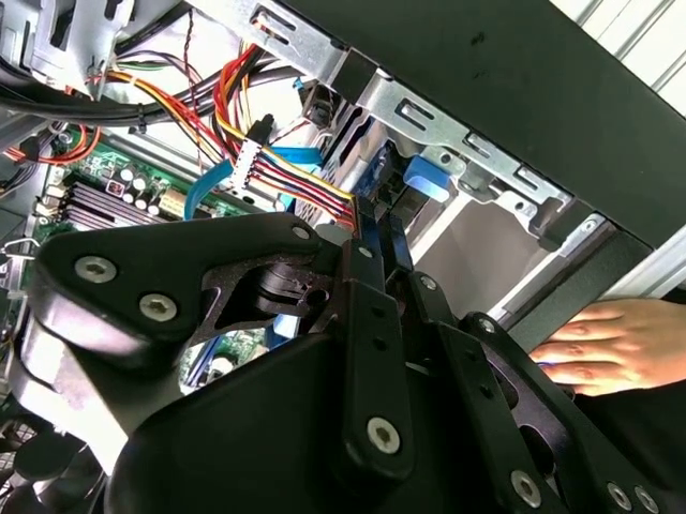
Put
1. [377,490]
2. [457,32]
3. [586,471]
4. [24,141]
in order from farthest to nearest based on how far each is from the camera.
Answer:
[24,141]
[457,32]
[586,471]
[377,490]

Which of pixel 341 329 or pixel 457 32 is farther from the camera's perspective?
pixel 457 32

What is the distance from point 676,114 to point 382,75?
9.0 centimetres

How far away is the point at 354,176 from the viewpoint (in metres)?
0.162

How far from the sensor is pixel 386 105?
0.413ft

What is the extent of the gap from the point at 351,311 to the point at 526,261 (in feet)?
0.386

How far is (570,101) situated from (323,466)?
119 mm

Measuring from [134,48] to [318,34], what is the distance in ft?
0.668

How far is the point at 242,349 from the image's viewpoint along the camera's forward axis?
403 millimetres

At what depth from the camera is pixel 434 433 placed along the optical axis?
0.078m

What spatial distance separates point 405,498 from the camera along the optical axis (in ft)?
0.210

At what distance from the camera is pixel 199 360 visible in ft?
1.326

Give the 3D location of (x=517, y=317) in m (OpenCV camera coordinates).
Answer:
(0.072, 0.026, 0.174)

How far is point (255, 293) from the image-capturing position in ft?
0.353

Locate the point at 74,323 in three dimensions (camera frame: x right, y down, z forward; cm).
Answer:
(-4.1, 1.1, 6.5)

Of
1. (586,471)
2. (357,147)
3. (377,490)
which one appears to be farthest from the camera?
(357,147)

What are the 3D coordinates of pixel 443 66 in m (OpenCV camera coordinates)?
(0.028, -0.051, 0.115)

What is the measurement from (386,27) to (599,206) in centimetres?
9.3

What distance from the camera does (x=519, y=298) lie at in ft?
0.567

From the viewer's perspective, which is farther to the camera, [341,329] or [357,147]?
[357,147]

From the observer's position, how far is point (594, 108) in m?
0.123

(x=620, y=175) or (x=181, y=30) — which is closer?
(x=620, y=175)

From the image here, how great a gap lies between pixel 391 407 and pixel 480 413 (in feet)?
0.063
